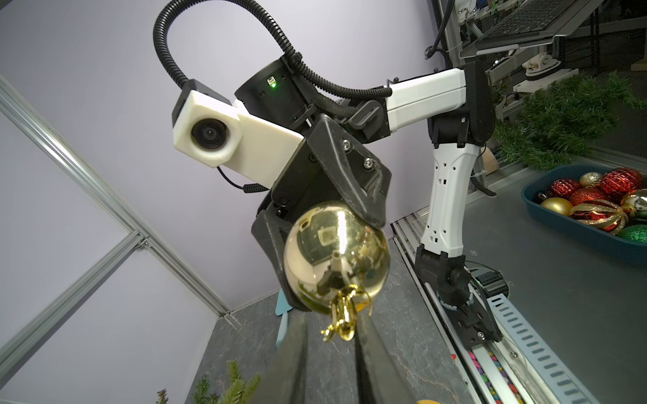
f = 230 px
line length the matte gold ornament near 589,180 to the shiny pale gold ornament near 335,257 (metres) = 0.698
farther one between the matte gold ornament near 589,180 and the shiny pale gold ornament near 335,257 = matte gold ornament
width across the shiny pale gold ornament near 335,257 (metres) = 0.046
